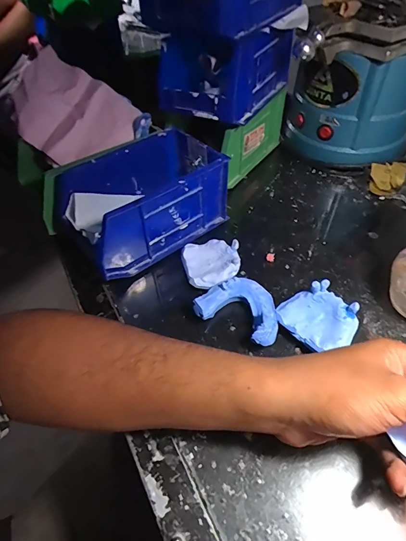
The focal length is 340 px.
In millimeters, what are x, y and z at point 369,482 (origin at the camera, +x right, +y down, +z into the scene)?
(119, 152, 245)

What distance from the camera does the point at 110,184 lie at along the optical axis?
39.0 centimetres

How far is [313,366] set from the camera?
0.22 m

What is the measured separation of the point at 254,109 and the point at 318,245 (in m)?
0.18

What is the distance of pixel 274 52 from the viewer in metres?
0.41

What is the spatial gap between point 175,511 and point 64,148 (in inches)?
15.12

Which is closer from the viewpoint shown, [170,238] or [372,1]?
[170,238]

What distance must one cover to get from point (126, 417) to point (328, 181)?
39.7 centimetres

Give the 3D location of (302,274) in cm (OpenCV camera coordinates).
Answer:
(10.7, 0.4, 36.8)

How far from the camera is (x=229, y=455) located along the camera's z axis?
257 millimetres

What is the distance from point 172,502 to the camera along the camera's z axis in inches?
9.42

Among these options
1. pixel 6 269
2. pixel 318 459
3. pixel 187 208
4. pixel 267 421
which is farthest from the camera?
pixel 6 269

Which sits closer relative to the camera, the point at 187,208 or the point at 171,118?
the point at 187,208

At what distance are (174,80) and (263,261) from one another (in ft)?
0.74

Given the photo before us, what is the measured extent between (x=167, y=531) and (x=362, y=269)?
29.9cm

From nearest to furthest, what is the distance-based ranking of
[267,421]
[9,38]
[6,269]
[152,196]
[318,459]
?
[267,421], [318,459], [152,196], [9,38], [6,269]

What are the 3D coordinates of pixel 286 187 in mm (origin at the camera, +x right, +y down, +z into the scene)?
(114, -114, 466)

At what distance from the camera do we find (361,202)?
44.3cm

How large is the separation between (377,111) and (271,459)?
41.5 centimetres

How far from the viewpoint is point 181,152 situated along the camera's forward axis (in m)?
0.41

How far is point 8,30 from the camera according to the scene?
91.0cm

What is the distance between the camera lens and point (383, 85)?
15.89 inches
